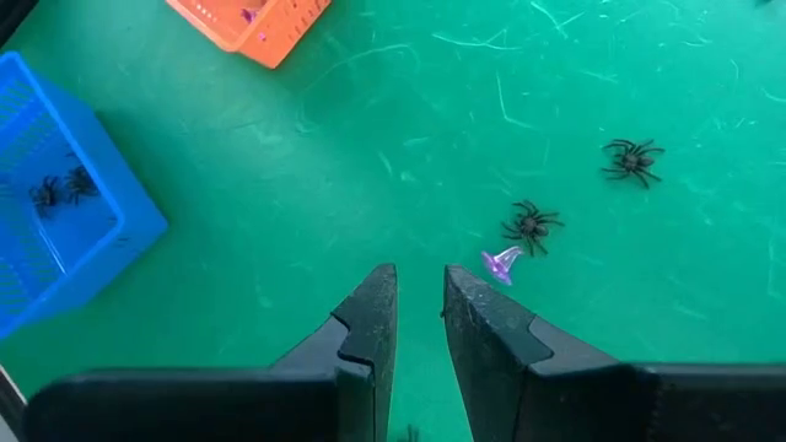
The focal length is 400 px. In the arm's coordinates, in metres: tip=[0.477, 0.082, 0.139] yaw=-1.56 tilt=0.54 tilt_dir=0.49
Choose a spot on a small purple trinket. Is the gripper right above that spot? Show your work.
Small purple trinket: pixel (498, 263)
Where the gripper would land: (468, 276)
Offset right in the image ≈ 0.018 m
Offset up in the image ≈ 0.008 m
Image right, in the arm's axes = (cos(yaw), sin(yaw)) = (cos(-1.56), sin(-1.56)) = (0.011, -1.000)
Image up, in the arm's axes = (-sin(yaw), cos(yaw)) = (1.000, 0.011)
Move = offset right * image right + offset up * image up = 0.018 * (0.011, -1.000) + 0.008 * (1.000, 0.011) = (0.008, -0.018) m
Target = tip + move = (0.477, 0.082) + (0.008, -0.018) = (0.485, 0.064) m
Length of the move = sqrt(0.008^2 + (-0.018)^2) = 0.01970 m
Lined up (within 0.02 m)? 0.01970 < 0.02, so yes
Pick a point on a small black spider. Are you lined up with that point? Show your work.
Small black spider: pixel (631, 161)
Where the gripper would land: (468, 276)
Offset right in the image ≈ 0.094 m
Offset up in the image ≈ 0.066 m
Image right, in the arm's axes = (cos(yaw), sin(yaw)) = (cos(-1.56), sin(-1.56)) = (0.011, -1.000)
Image up, in the arm's axes = (-sin(yaw), cos(yaw)) = (1.000, 0.011)
Move = offset right * image right + offset up * image up = 0.094 * (0.011, -1.000) + 0.066 * (1.000, 0.011) = (0.067, -0.093) m
Target = tip + move = (0.477, 0.082) + (0.067, -0.093) = (0.544, -0.011) m
Length of the move = sqrt(0.067^2 + (-0.093)^2) = 0.115 m
Lined up (within 0.02 m)? 0.115 >= 0.02, so no
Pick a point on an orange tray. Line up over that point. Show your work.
Orange tray: pixel (254, 28)
Where the gripper would land: (468, 276)
Offset right in the image ≈ -0.111 m
Offset up in the image ≈ 0.137 m
Image right, in the arm's axes = (cos(yaw), sin(yaw)) = (cos(-1.56), sin(-1.56)) = (0.011, -1.000)
Image up, in the arm's axes = (-sin(yaw), cos(yaw)) = (1.000, 0.011)
Move = offset right * image right + offset up * image up = -0.111 * (0.011, -1.000) + 0.137 * (1.000, 0.011) = (0.136, 0.113) m
Target = tip + move = (0.477, 0.082) + (0.136, 0.113) = (0.613, 0.195) m
Length of the move = sqrt(0.136^2 + 0.113^2) = 0.177 m
Lined up before the move (within 0.02 m)? 0.177 >= 0.02, so no
